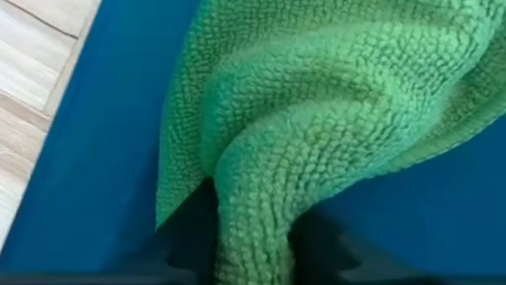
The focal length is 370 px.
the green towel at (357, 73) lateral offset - 2.3 centimetres to the right.
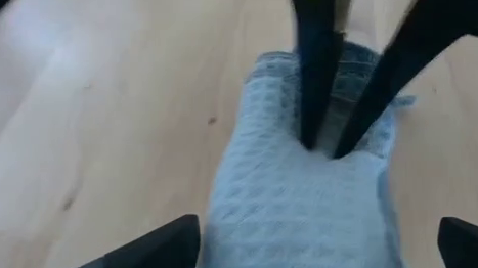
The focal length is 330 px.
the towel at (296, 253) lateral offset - 0.7 centimetres to the left.
